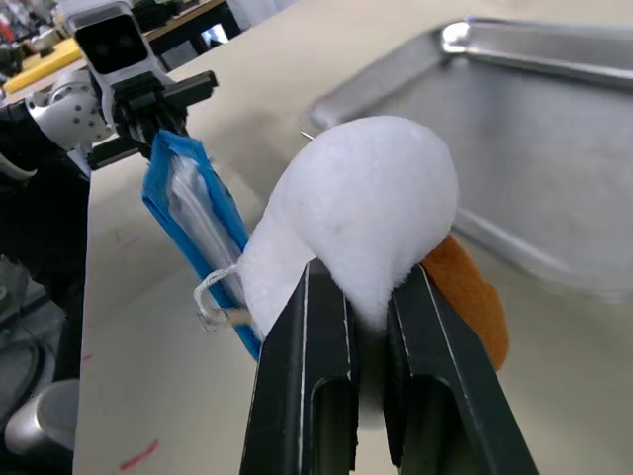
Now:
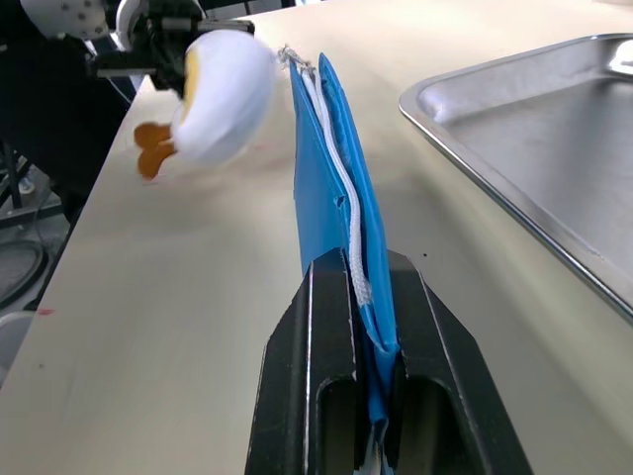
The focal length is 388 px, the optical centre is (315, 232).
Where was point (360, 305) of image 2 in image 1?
on the gripper
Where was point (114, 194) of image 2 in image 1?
[105, 264]
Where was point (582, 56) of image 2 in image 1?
[422, 47]
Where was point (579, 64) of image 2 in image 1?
[423, 53]
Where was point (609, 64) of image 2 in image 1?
[443, 47]
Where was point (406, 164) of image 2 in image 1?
hidden
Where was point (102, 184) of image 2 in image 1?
[92, 260]
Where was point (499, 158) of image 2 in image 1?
hidden
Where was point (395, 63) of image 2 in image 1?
[293, 88]
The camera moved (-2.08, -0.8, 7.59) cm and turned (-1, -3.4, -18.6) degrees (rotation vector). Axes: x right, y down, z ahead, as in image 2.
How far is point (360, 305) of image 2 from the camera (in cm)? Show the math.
Match in image 1: it moves with the camera, so can't triangulate
Depth ≈ 6.8 cm
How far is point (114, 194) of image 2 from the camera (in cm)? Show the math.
Match in image 1: (105, 264)
Lens distortion: small
Corrected for the turn = (105, 264) rotated by (1, 3.4, 18.6) degrees = (135, 193)
Disparity in x = 135 - 114 = 21 px
Pixels from centre = 135 - 315 = -180 px
Depth = (focal length * move right - pixels from centre * move ahead) / disparity = (388 * (-2.08) - (-180) * 7.59) / 21 = (-807.04 - (-1366.2)) / 21 = 559.16 / 21 = 26.6 cm
